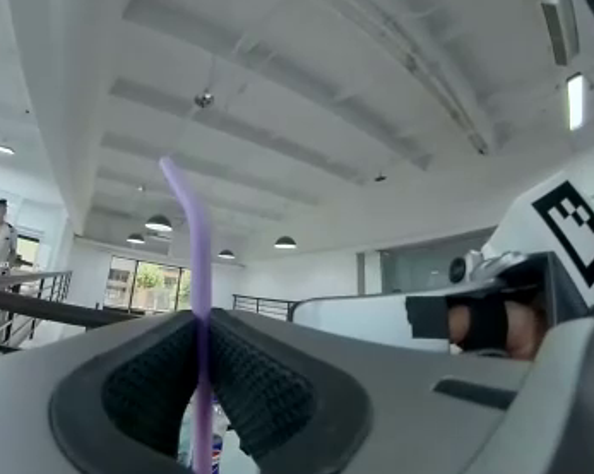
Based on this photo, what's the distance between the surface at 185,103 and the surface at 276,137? Approximately 1.76m.
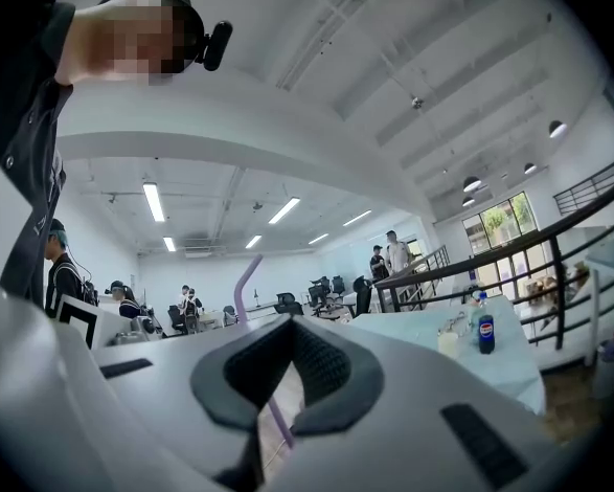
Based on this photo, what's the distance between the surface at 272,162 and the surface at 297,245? Approximately 5.58m.
